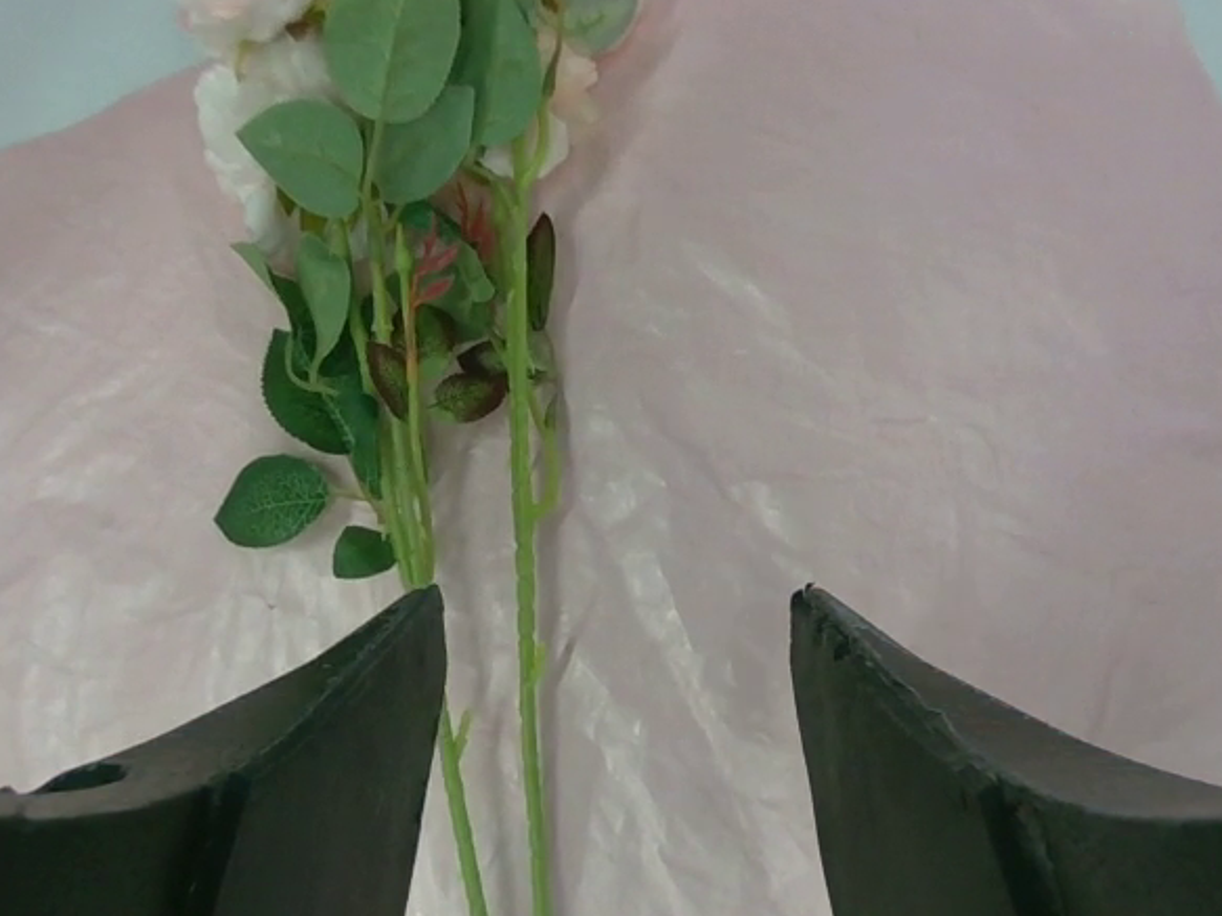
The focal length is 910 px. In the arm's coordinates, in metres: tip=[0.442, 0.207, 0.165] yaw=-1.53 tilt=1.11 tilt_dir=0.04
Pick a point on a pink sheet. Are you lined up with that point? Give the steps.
Pink sheet: at (990, 384)
Spot straight below the gripper: (623, 656)
Gap right in the image ~ 0.124 m
Gap up in the image ~ 0.089 m
Image right, in the arm's axes = (cos(yaw), sin(yaw)) = (cos(-1.53), sin(-1.53)) = (0.041, -0.999)
Image up, in the arm's axes = (-sin(yaw), cos(yaw)) = (0.999, 0.041)
Move = gap right * image right + gap up * image up = 0.124 * (0.041, -0.999) + 0.089 * (0.999, 0.041) = (0.094, -0.120) m
New position = tip + move = (0.442, 0.207) + (0.094, -0.120) = (0.536, 0.087) m
Length of the move = sqrt(0.094**2 + (-0.120)**2) = 0.152 m
Lined up (within 0.02 m)? 0.152 >= 0.02, so no
